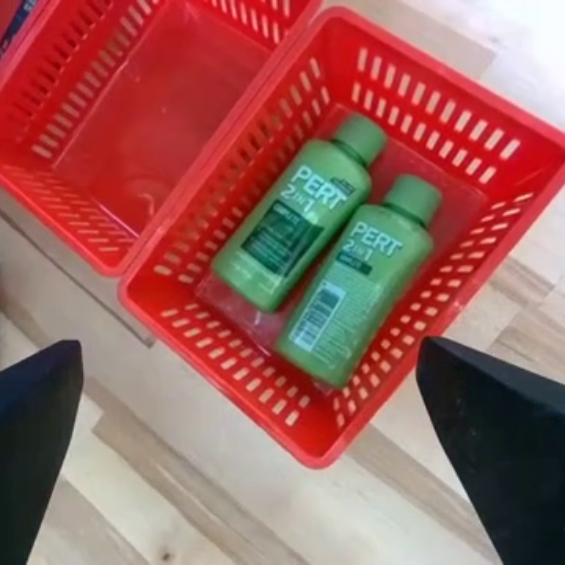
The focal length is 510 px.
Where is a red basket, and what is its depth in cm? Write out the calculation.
Location: (470, 142)
Edges: (211, 380), (459, 75)
Apparent size = sqrt((459 - 211)**2 + (380 - 75)**2) = 393 px
Physical size ~ 15.2 cm
Distance = focal length * physical size / apparent size = 510 * 15.2 / 393 = 19.7 cm
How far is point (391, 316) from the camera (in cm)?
24.6
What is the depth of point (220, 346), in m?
0.235
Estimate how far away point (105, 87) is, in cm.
29.2
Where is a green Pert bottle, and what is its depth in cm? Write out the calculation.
Location: (319, 190)
Edges: (237, 292), (374, 124)
Apparent size = sqrt((374 - 237)**2 + (292 - 124)**2) = 217 px
Physical size ~ 9.8 cm
Distance = focal length * physical size / apparent size = 510 * 9.8 / 217 = 23.0 cm
